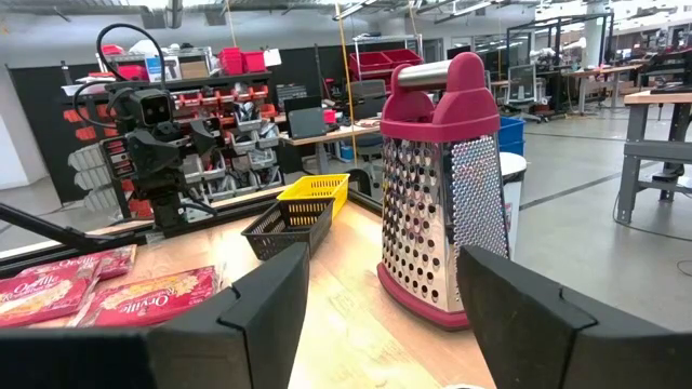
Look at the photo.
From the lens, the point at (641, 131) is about 198.0 cm away.
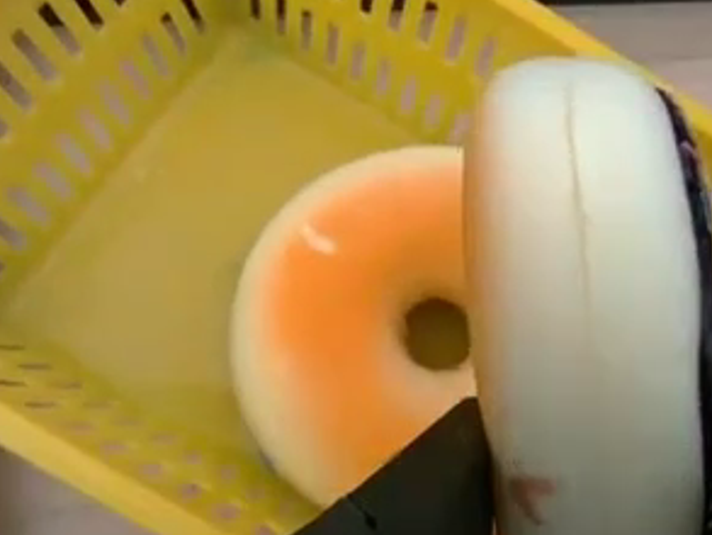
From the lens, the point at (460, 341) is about 17.3 cm away.
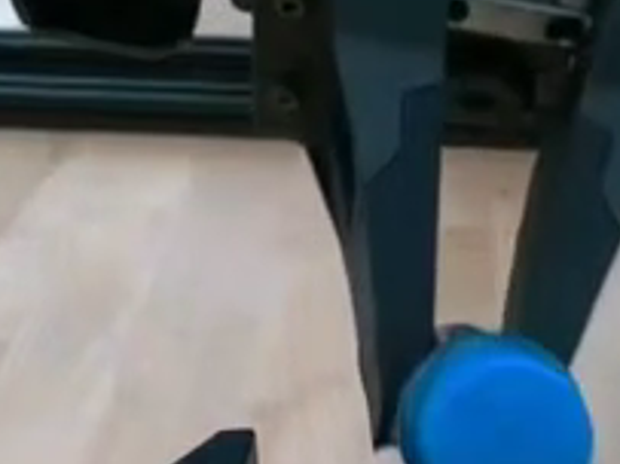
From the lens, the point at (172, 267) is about 42.1 cm away.
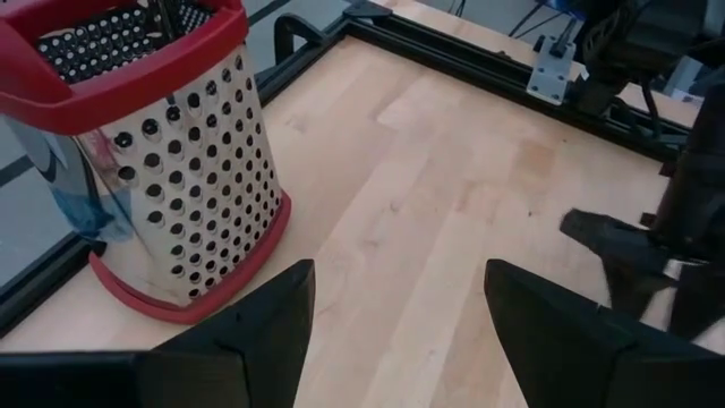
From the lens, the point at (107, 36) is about 20.8 cm away.
